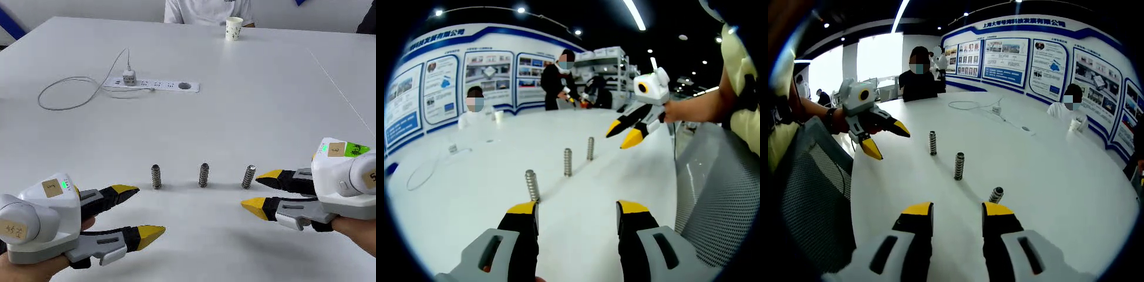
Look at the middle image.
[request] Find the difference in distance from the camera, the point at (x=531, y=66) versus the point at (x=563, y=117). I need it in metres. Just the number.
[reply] 1.125
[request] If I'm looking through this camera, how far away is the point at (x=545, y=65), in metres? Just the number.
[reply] 2.280
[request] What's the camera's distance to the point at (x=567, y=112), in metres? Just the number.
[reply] 1.231
